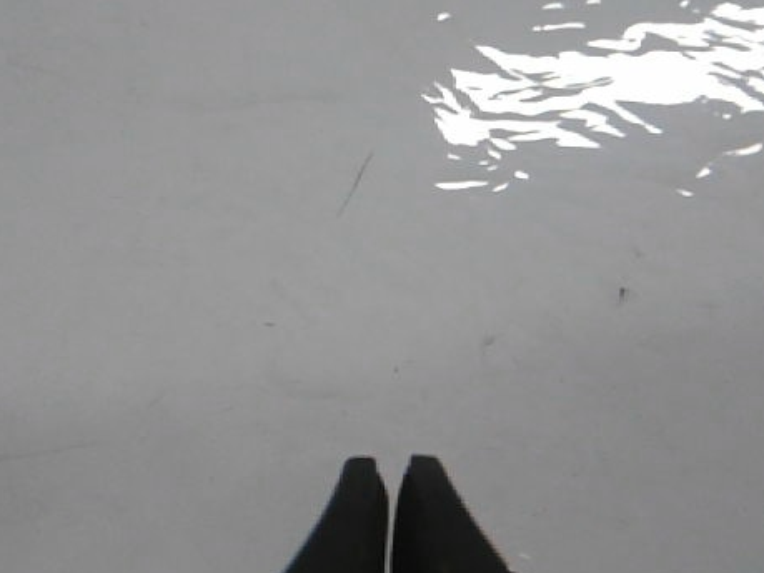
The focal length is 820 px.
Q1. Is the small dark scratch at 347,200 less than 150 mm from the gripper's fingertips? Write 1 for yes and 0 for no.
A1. 1

